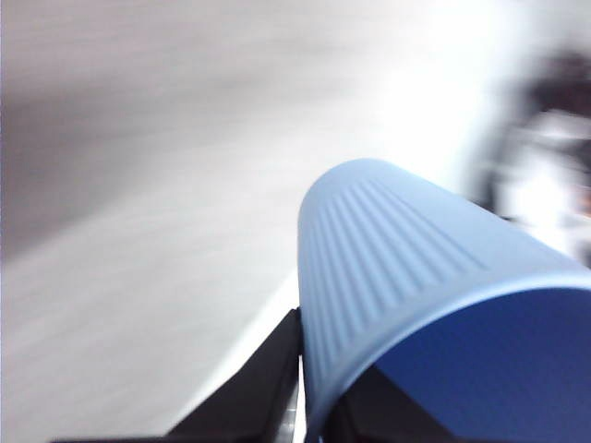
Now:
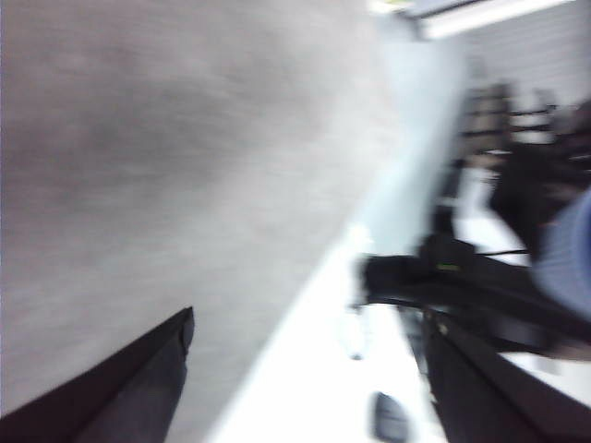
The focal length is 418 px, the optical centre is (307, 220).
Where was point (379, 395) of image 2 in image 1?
hidden
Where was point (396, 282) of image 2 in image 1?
hidden
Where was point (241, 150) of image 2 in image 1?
[255, 106]
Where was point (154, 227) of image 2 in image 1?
[150, 188]
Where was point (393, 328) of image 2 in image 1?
hidden
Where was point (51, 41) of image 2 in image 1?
out of view
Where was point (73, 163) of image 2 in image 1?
[51, 114]
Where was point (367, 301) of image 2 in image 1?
hidden
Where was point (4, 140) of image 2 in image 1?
out of view
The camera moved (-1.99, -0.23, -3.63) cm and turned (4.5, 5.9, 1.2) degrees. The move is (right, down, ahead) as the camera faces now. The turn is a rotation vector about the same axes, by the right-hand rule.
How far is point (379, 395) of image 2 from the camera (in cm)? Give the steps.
In image 1: hidden, so can't triangulate
Estimated depth ~ 57.0 cm
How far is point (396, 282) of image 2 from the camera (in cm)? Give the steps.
In image 1: hidden, so can't triangulate
Estimated depth ~ 53.0 cm
